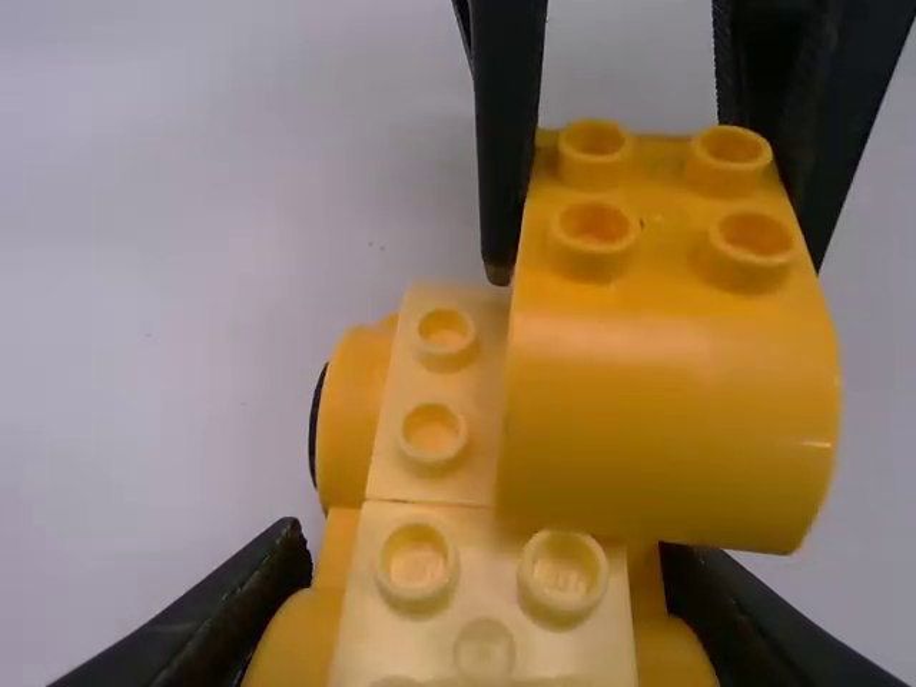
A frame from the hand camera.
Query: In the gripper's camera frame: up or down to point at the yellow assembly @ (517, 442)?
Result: up
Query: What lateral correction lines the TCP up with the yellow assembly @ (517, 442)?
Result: right: 0.4 centimetres
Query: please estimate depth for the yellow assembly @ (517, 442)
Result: about 5.9 centimetres
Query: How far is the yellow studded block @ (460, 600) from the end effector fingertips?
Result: about 3.7 centimetres
